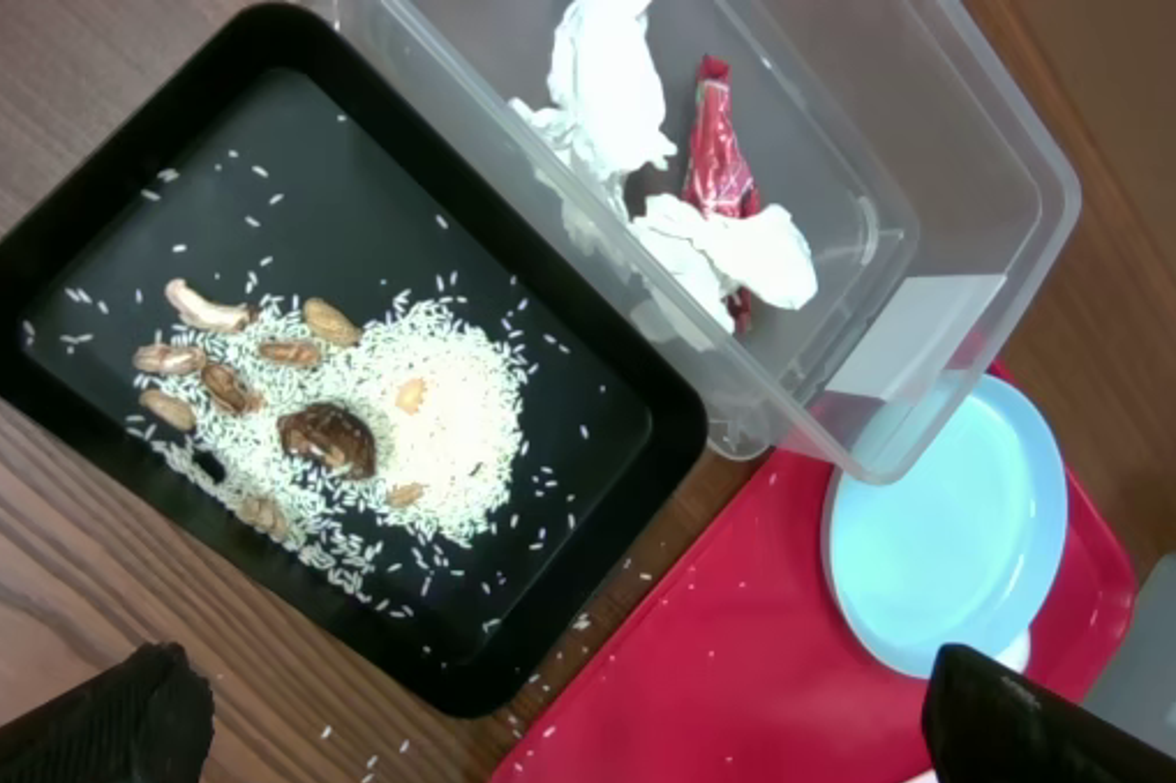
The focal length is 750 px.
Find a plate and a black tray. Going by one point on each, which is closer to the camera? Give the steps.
Plate: pixel (943, 546), depth ≈ 46.4 cm
Black tray: pixel (389, 218), depth ≈ 34.0 cm
Comparison: 34.0 < 46.4
Closer to the camera: black tray
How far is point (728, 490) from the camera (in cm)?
41.3
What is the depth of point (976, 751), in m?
0.083
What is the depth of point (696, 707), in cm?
41.2
